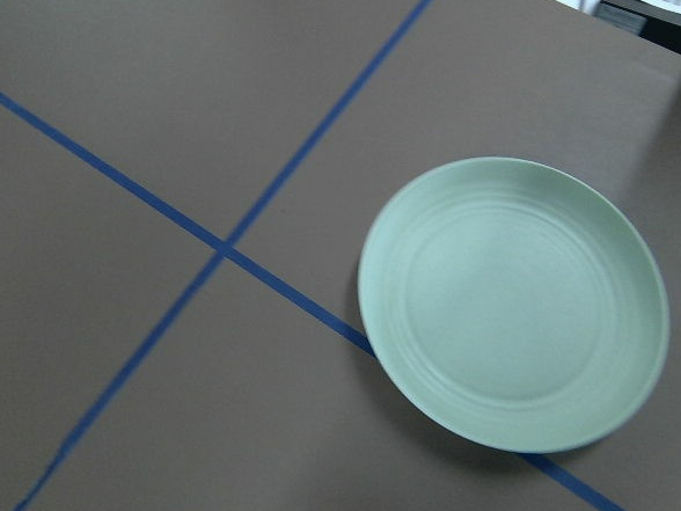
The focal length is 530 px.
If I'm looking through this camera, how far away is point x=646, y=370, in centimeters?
Point x=646, y=370 sits about 38.9 centimeters away.
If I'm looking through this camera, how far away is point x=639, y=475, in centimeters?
Point x=639, y=475 sits about 38.5 centimeters away.
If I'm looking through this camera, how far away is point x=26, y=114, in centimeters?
Point x=26, y=114 sits about 51.6 centimeters away.
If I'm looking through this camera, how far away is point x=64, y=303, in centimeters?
Point x=64, y=303 sits about 44.6 centimeters away.
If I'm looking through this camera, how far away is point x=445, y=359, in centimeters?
Point x=445, y=359 sits about 40.8 centimeters away.
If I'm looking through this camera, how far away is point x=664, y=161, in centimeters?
Point x=664, y=161 sits about 47.4 centimeters away.
